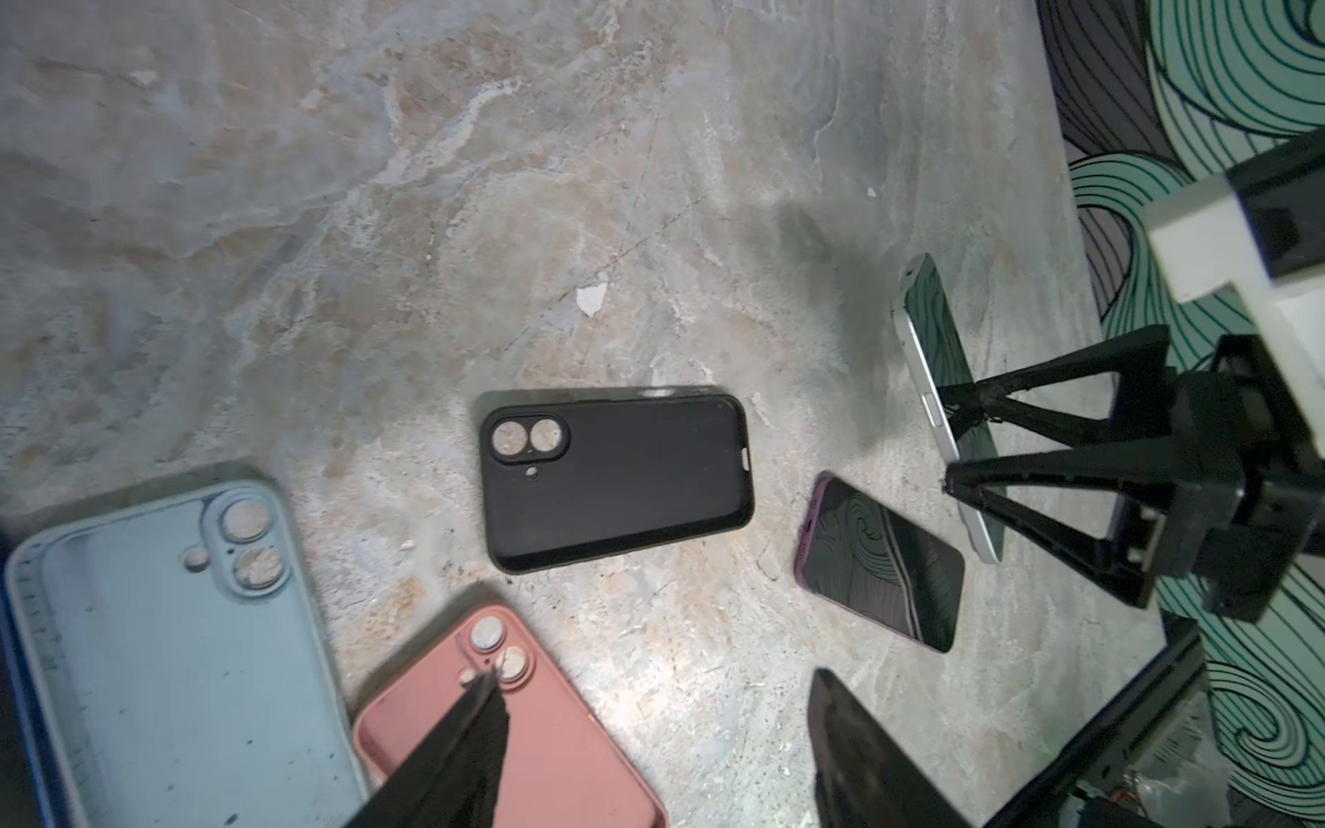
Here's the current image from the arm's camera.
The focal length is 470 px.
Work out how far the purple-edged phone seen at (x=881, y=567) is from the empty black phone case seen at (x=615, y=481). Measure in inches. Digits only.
7.7
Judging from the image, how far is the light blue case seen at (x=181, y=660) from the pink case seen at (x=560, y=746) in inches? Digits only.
6.0
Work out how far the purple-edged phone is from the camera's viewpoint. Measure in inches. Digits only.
12.4
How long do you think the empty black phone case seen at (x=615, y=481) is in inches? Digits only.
6.0
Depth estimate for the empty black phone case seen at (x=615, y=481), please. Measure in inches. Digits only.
9.7
